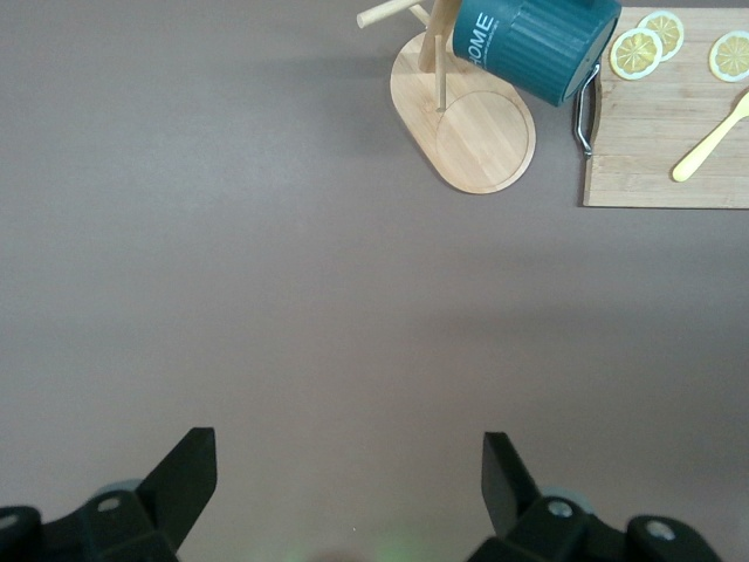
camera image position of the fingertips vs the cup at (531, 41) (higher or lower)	lower
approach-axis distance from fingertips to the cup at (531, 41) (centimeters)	18
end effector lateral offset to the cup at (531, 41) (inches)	right: 5
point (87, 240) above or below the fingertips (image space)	above
